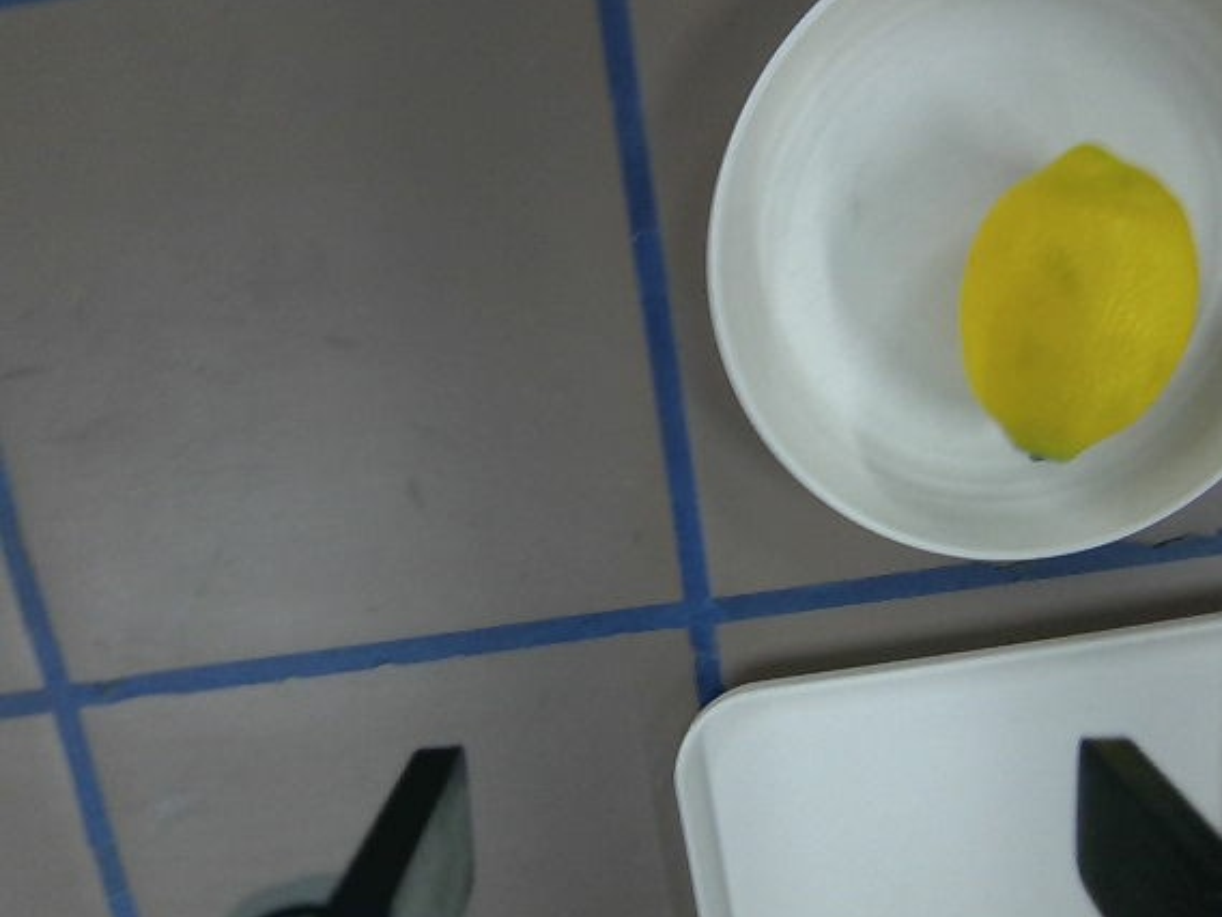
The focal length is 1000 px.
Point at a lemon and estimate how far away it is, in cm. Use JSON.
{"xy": [1083, 270], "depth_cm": 27.8}
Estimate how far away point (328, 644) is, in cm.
36.3
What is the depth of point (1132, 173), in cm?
28.0
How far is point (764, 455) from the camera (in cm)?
35.0
